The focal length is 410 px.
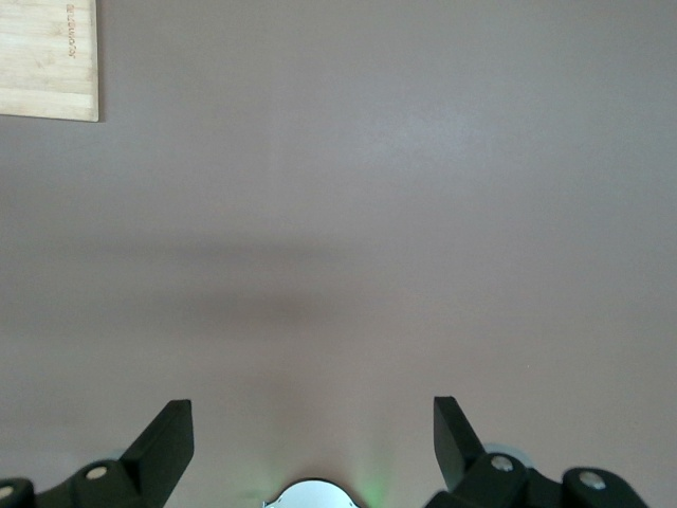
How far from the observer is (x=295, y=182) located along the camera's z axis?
623mm

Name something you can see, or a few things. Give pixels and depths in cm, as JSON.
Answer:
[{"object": "board", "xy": [48, 58], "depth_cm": 59.2}]

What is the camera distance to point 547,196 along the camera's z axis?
0.61 m

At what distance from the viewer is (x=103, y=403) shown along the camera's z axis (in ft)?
2.32

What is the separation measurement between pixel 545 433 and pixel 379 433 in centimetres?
28.0

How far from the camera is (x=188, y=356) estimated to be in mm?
684

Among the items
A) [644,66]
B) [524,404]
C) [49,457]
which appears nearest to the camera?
[644,66]

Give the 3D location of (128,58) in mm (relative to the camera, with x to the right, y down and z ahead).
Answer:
(-314, -290, 598)

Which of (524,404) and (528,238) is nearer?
(528,238)

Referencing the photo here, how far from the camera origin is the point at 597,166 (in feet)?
1.97

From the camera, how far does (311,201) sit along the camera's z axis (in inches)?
24.72

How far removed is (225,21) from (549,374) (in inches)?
29.06

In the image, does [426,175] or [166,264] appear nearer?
[426,175]

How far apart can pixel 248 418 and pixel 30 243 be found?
1.502ft

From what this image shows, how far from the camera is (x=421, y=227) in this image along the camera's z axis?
0.63m

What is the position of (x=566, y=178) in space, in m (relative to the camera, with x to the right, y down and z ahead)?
(0.336, -0.115, 0.607)

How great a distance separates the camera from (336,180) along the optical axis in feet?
2.04

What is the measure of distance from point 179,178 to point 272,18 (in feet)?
0.89
